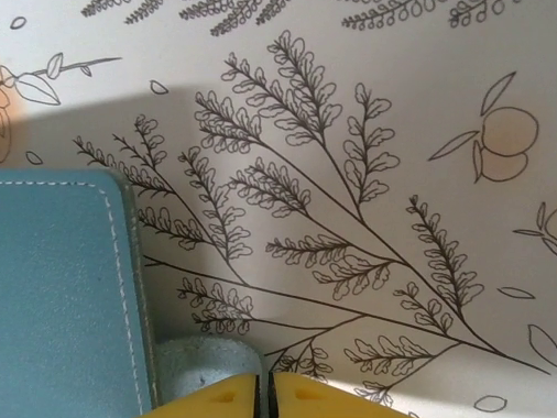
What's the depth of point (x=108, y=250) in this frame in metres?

~0.085 m.

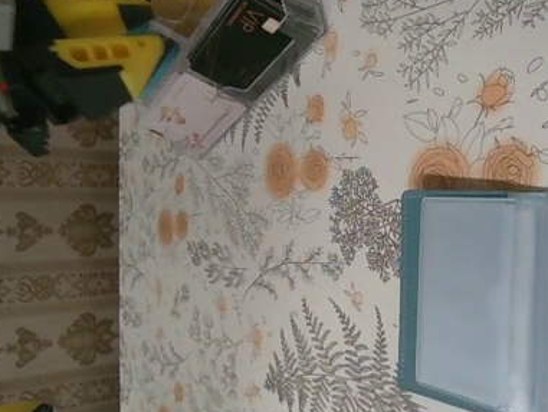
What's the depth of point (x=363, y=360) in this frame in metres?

~0.331 m.

